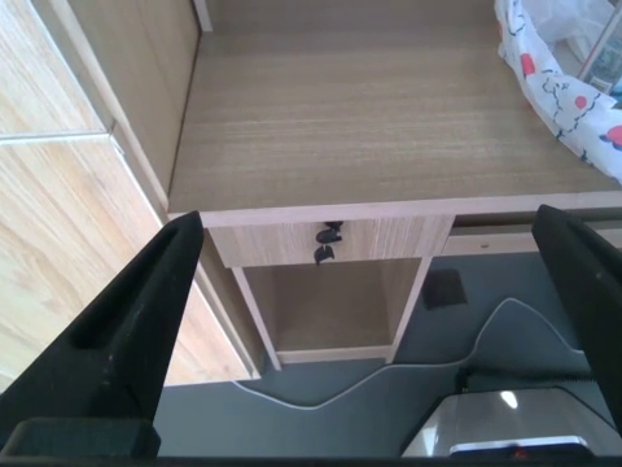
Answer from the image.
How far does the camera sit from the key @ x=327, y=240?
The camera sees the key @ x=327, y=240 at a depth of 19 inches.
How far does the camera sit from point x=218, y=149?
The camera sees point x=218, y=149 at a depth of 19 inches.
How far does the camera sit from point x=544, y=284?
The camera sees point x=544, y=284 at a depth of 44 inches.
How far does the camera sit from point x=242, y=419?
The camera sees point x=242, y=419 at a depth of 38 inches.
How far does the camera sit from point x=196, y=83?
The camera sees point x=196, y=83 at a depth of 21 inches.
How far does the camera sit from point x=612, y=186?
The camera sees point x=612, y=186 at a depth of 17 inches.
